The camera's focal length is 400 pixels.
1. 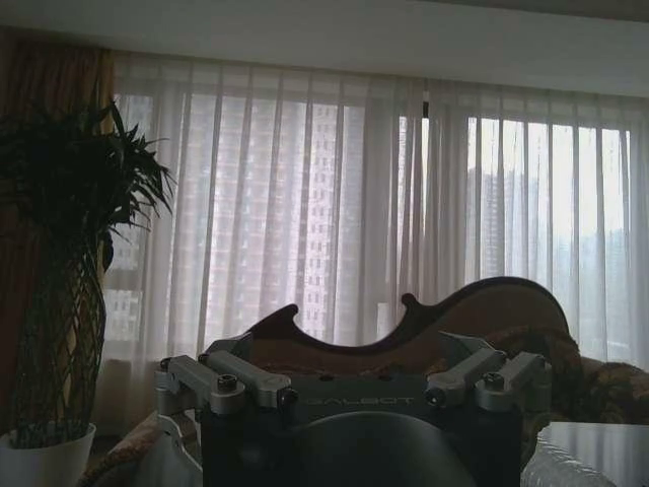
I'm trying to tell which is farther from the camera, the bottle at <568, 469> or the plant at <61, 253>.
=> the plant
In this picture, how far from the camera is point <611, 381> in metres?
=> 1.51 m
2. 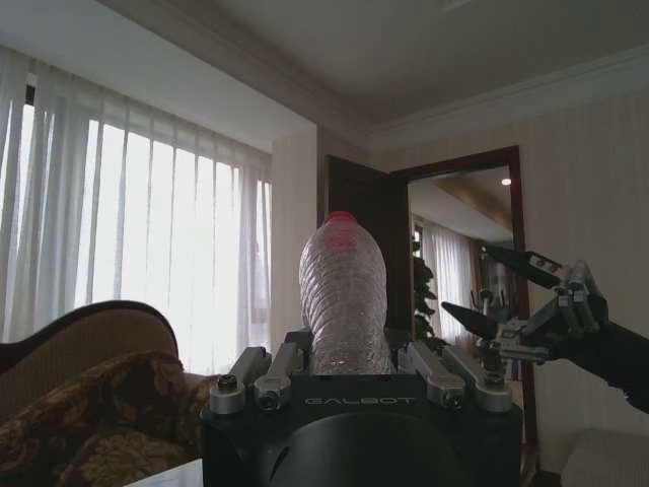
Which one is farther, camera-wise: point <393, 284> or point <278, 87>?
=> point <393, 284>
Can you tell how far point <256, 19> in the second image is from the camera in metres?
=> 2.00 m
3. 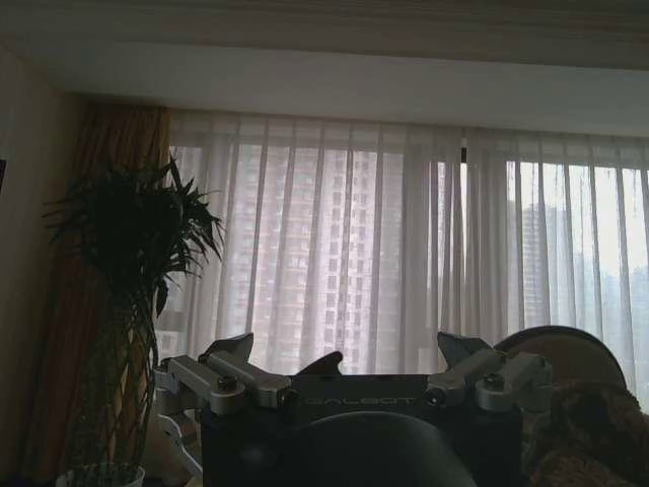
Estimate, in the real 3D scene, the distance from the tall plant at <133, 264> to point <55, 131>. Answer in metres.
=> 1.15 m
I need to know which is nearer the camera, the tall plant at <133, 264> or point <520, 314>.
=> the tall plant at <133, 264>
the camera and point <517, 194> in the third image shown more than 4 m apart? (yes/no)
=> no
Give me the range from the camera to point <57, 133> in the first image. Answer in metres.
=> 1.57 m
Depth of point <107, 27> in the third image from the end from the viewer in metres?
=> 2.09 m
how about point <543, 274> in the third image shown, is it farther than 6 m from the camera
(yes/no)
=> no
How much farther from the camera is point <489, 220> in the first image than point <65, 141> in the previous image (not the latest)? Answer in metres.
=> 0.36 m
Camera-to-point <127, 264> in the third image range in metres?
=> 1.74 m
